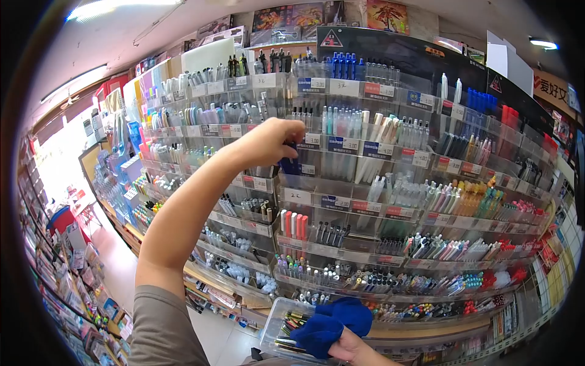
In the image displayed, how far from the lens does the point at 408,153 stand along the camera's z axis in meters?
0.297

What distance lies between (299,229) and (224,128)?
0.910ft

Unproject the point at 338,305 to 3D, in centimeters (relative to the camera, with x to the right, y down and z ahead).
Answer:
(8.4, 29.6, 38.3)

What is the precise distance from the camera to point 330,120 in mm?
318

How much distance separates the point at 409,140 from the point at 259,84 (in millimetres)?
316

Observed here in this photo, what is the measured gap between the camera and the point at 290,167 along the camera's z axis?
13.81 inches

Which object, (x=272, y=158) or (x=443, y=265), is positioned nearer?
(x=272, y=158)

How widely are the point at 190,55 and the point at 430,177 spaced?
72.9 cm

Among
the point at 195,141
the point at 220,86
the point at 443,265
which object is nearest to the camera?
the point at 443,265

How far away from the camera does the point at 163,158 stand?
1.527ft

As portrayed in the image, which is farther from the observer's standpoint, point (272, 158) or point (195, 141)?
point (195, 141)

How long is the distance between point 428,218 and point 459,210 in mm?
74

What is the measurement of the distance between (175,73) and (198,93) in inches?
8.66

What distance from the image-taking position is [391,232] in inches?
15.24

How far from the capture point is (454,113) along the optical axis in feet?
0.845

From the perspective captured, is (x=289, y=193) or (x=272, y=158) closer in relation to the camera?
(x=272, y=158)

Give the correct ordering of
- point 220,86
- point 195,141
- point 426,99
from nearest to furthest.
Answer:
point 426,99, point 220,86, point 195,141

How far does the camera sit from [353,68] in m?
0.289

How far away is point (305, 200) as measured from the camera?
0.369m

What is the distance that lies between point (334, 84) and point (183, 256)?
1.233 ft

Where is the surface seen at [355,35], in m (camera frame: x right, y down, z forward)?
(0.105, -0.299, 0.280)

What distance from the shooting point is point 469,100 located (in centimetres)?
24.2

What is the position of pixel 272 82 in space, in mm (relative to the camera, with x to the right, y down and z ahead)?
(-64, -206, 339)
